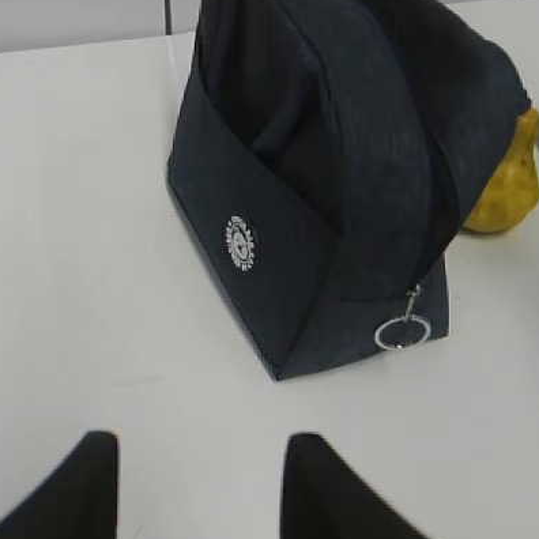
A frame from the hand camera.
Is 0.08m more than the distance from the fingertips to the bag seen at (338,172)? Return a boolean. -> False
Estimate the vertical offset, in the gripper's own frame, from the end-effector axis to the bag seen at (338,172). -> Up: 0.020m
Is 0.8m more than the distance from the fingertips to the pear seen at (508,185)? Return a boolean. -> True
